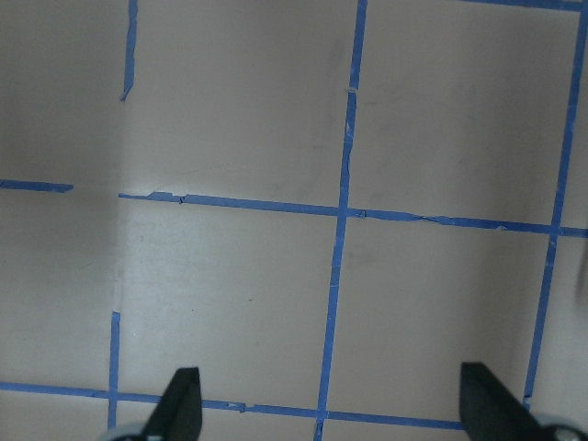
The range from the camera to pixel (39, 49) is 46.1cm.
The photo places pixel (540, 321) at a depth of 48.9cm.
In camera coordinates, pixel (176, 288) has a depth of 48.8cm.
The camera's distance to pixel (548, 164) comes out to 47.0cm.
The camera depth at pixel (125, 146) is 47.2cm.
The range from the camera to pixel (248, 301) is 48.9cm.
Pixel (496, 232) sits 47.8cm from the camera.
